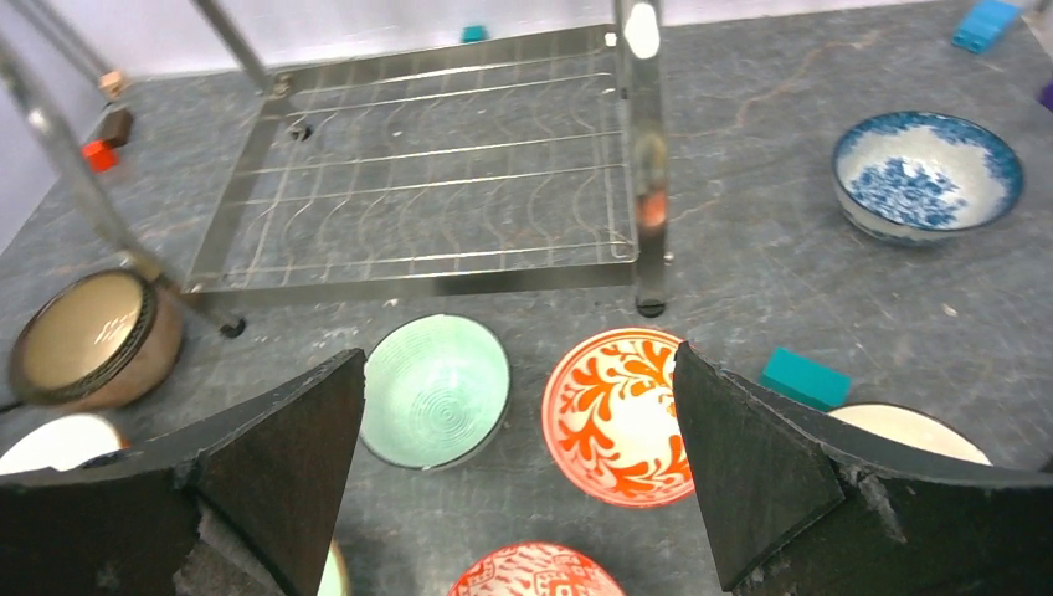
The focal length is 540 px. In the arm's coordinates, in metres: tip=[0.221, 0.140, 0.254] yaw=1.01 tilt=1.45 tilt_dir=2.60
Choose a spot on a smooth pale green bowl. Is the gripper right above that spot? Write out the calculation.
Smooth pale green bowl: pixel (436, 365)
Spot straight below the gripper: (593, 519)
Error right in the picture ≈ -0.108 m
Error up in the picture ≈ 0.108 m
Picture right, in the arm's axes = (cos(yaw), sin(yaw)) = (cos(1.01), sin(1.01)) = (0.532, 0.847)
Picture up, in the arm's axes = (-sin(yaw), cos(yaw)) = (-0.847, 0.532)
Move = error right · picture right + error up · picture up = -0.108 · (0.532, 0.847) + 0.108 · (-0.847, 0.532) = (-0.149, -0.034) m
Goal = tip + move = (0.221, 0.140) + (-0.149, -0.034) = (0.072, 0.106) m
Length of the move = √((-0.149)² + (-0.034)²) = 0.153 m
Lined up (within 0.02 m)? 0.153 ≥ 0.02, so no
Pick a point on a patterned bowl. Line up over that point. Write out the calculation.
Patterned bowl: pixel (926, 170)
Spot straight below the gripper: (593, 519)
Error right in the picture ≈ 0.285 m
Error up in the picture ≈ 0.246 m
Picture right, in the arm's axes = (cos(yaw), sin(yaw)) = (cos(1.01), sin(1.01)) = (0.532, 0.847)
Picture up, in the arm's axes = (-sin(yaw), cos(yaw)) = (-0.847, 0.532)
Move = error right · picture right + error up · picture up = 0.285 · (0.532, 0.847) + 0.246 · (-0.847, 0.532) = (-0.057, 0.372) m
Goal = tip + move = (0.221, 0.140) + (-0.057, 0.372) = (0.164, 0.512) m
Length of the move = √((-0.057)² + 0.372²) = 0.376 m
Lined up to begin with (within 0.02 m)? 0.376 ≥ 0.02, so no
